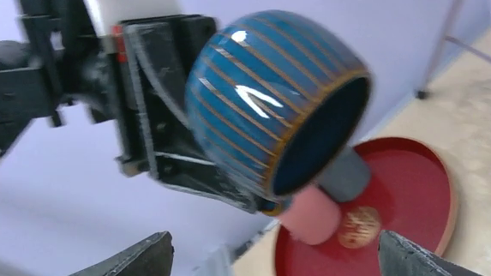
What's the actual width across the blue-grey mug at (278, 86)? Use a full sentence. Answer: Measured across, the blue-grey mug at (278, 86) comes to 77 mm.
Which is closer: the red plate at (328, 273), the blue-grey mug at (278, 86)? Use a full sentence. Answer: Measured from the camera, the closer of the red plate at (328, 273) and the blue-grey mug at (278, 86) is the blue-grey mug.
